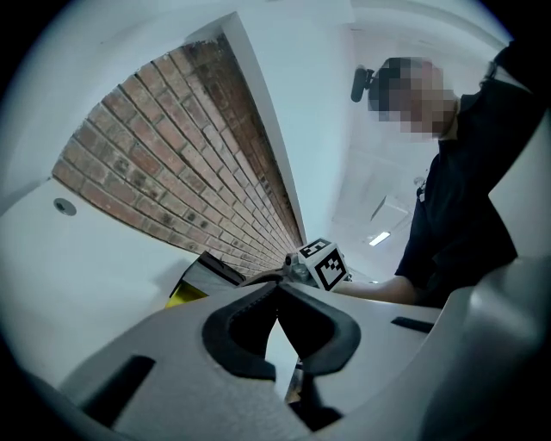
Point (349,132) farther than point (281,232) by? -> ~0.23 m
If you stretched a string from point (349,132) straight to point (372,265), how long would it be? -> ~4.56 m
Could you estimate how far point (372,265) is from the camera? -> ~3.95 m
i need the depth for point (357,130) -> ~1.65 m
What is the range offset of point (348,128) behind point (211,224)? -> ~0.88 m
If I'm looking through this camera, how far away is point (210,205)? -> ~0.57 m
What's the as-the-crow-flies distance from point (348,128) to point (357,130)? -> ~0.35 m
